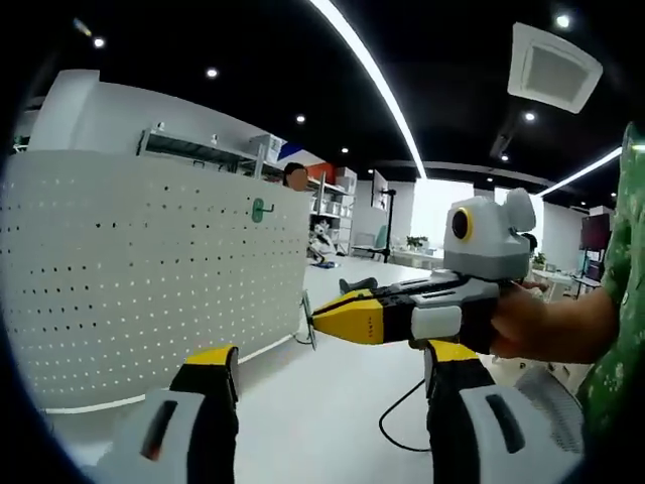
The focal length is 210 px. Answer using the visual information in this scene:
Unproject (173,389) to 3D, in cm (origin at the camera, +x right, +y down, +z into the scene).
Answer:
(-6.1, 5.6, 5.3)

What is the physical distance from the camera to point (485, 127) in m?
2.350

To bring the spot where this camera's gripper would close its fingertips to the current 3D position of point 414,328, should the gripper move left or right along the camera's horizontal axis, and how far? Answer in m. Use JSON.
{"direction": "right", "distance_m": 0.055}

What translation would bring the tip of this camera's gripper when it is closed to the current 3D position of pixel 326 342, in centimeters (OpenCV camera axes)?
(-0.1, 19.8, 39.4)

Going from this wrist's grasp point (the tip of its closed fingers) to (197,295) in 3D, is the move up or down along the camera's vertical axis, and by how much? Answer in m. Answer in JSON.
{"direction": "down", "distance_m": 0.028}

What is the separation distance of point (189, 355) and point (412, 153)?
14.207ft

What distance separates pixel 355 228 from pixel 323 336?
5.067 meters

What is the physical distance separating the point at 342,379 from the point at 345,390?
35 millimetres

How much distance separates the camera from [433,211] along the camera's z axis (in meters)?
5.190

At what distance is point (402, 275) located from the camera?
144.3 cm

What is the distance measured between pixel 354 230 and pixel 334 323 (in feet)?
17.804

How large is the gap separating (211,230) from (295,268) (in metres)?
0.241

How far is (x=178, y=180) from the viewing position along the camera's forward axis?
23.8cm

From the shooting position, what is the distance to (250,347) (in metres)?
0.401

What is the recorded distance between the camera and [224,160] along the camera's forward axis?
2.529 meters

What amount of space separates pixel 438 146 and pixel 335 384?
4634mm

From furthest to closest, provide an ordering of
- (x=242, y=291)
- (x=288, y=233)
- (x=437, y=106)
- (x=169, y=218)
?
(x=437, y=106) > (x=288, y=233) > (x=242, y=291) > (x=169, y=218)

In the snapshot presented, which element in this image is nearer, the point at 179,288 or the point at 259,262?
the point at 179,288

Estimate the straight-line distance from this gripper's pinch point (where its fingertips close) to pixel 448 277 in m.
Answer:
0.113

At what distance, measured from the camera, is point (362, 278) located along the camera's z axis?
1263 millimetres

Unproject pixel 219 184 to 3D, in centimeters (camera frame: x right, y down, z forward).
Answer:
(-17.3, -10.0, 29.8)

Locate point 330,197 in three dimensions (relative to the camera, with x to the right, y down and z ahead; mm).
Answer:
(56, -1117, 4683)

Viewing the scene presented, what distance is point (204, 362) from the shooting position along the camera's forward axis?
3.17 inches

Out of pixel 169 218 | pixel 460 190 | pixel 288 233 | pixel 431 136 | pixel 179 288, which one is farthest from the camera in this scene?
pixel 460 190

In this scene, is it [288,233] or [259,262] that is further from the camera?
[288,233]

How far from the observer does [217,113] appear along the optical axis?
7.641 feet

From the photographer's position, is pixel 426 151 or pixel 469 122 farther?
pixel 426 151
